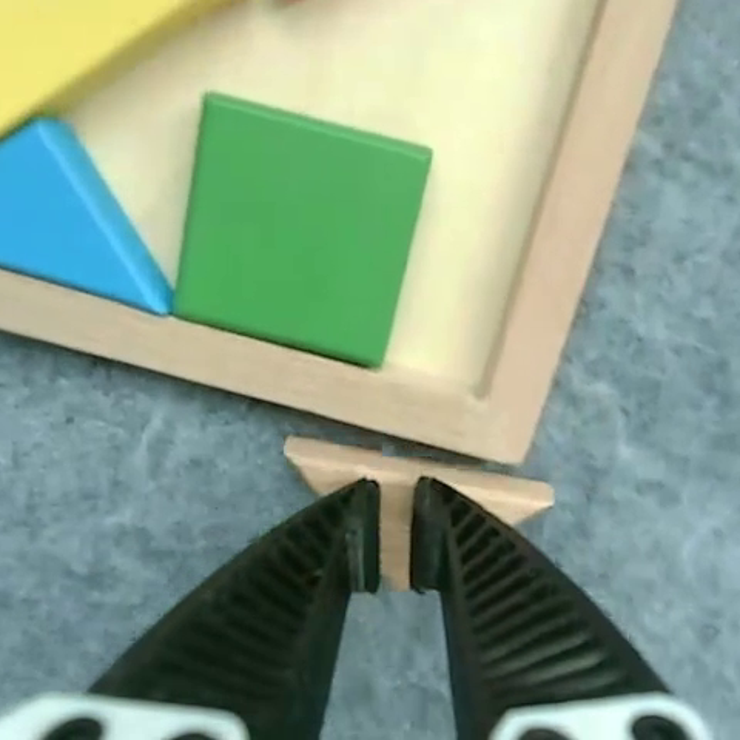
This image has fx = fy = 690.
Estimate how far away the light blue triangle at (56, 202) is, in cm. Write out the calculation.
Real size ≈ 2.3 cm
Edges: (35, 275), (76, 136)
Size in pixels = √((76 − 35)² + (275 − 136)²) = 145 px
Depth = focal length × real size / size in pixels = 690 × 2.3 / 145 = 10.9 cm
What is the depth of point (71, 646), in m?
0.141
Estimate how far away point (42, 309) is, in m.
0.112
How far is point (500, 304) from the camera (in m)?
0.115
